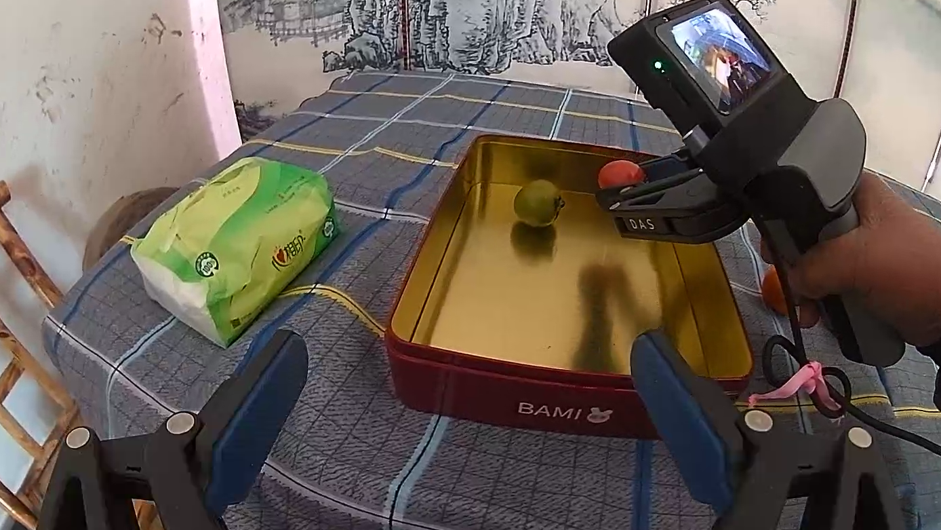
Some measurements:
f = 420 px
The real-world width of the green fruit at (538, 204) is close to 1.4 inches.
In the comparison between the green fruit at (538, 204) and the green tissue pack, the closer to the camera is the green tissue pack.
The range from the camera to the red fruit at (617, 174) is 11.1 inches.
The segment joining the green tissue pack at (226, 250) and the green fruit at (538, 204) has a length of 8.6 inches.
